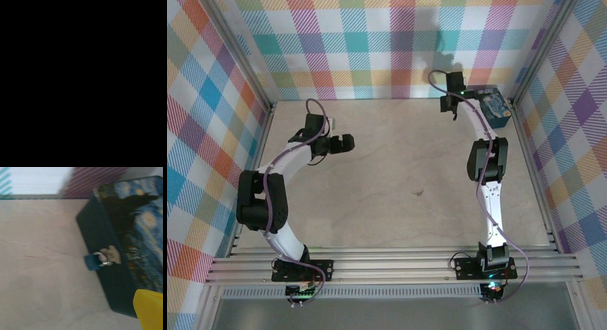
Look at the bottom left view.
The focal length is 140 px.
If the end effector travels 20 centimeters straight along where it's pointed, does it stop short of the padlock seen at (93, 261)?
nope
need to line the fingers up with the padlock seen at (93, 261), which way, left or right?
right
